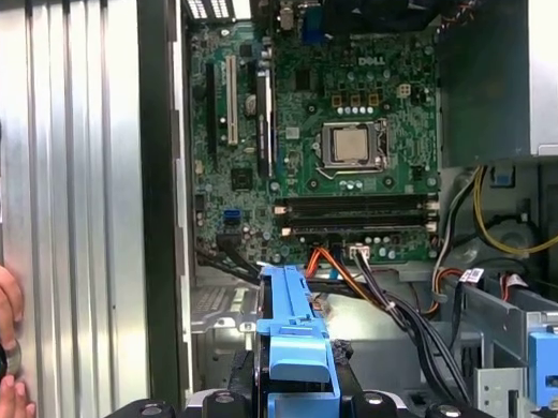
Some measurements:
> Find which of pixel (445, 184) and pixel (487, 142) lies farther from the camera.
pixel (445, 184)
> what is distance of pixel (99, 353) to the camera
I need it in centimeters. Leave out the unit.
44.7
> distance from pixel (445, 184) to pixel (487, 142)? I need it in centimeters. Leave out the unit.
9.8
